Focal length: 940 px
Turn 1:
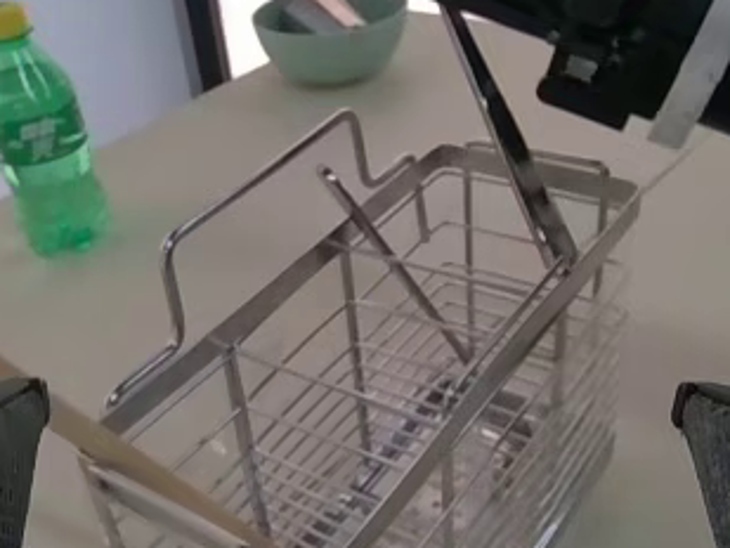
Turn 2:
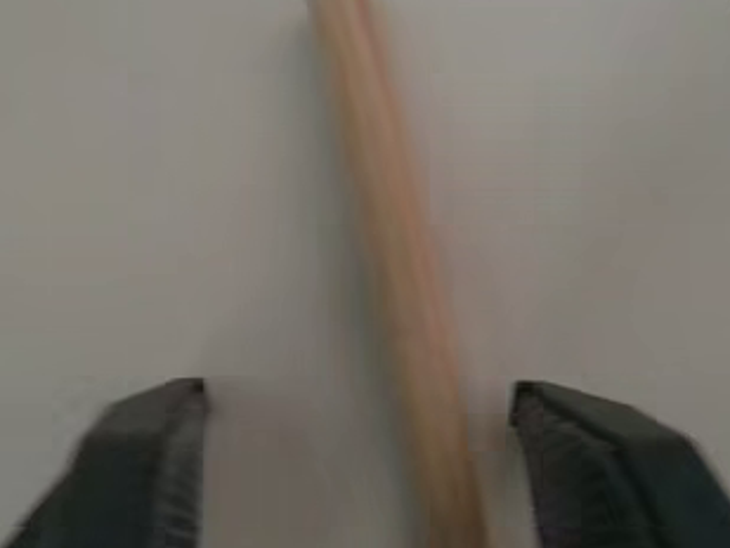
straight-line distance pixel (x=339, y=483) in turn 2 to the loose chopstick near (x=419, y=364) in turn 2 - 1.6cm
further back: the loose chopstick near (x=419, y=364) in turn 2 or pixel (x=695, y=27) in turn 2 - pixel (x=695, y=27) in turn 2
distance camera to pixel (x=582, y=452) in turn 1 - 36.8cm
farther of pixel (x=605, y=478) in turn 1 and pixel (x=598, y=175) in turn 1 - pixel (x=605, y=478) in turn 1
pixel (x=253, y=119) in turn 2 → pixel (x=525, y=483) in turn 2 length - 5.2cm
